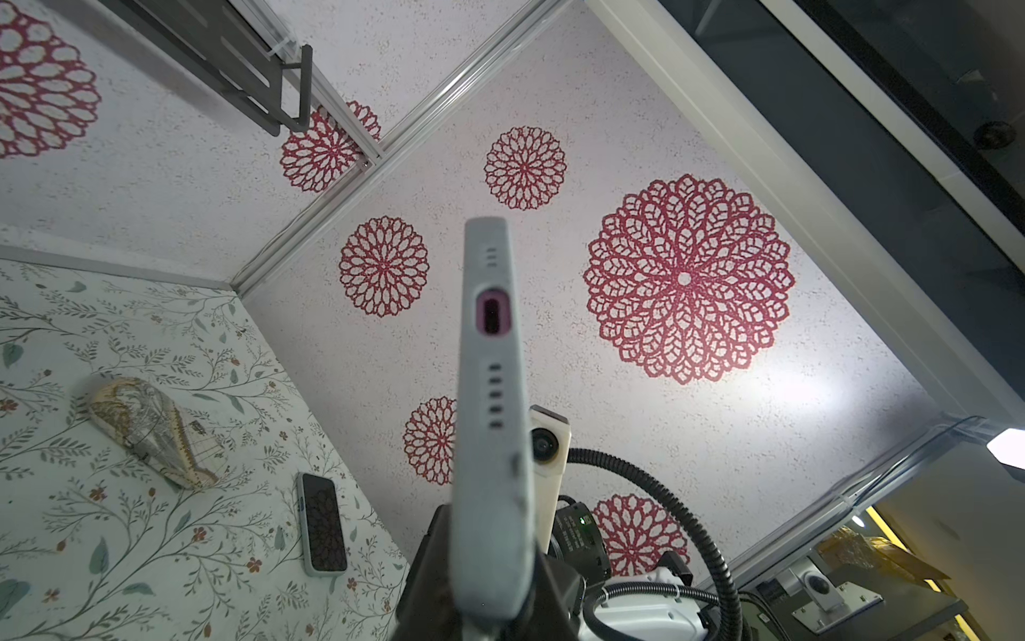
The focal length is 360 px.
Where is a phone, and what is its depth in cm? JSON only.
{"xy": [325, 562], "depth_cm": 51.6}
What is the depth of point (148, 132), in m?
0.470
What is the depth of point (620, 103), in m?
0.726
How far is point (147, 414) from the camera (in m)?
0.408
